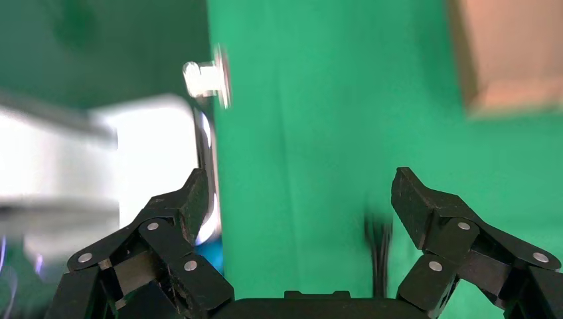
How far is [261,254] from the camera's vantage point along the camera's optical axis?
37.5 cm

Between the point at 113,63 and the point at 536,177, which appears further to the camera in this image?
the point at 113,63

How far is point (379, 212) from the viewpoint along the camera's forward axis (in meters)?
0.362

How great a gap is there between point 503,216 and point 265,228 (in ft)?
0.939

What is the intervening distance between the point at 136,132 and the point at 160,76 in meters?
0.093

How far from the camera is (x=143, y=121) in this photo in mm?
431

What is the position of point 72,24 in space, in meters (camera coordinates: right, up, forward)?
(-0.360, 0.236, 0.488)

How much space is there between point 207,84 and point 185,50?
7.3 cm

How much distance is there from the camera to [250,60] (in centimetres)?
42.5

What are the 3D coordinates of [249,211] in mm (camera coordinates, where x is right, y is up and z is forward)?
(-45, -64, 386)

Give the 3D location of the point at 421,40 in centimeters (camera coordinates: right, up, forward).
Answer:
(19.0, 16.7, 39.5)

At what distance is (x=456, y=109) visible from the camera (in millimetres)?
369

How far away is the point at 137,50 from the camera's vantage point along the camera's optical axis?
458mm

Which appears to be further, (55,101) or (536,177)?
(55,101)

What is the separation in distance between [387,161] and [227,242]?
0.233 metres

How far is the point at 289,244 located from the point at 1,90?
1.746 ft

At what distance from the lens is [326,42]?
1.354 feet

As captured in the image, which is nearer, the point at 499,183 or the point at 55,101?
the point at 499,183

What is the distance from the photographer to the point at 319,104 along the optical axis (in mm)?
397

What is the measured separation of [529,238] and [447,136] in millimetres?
146

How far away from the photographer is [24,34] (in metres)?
0.499
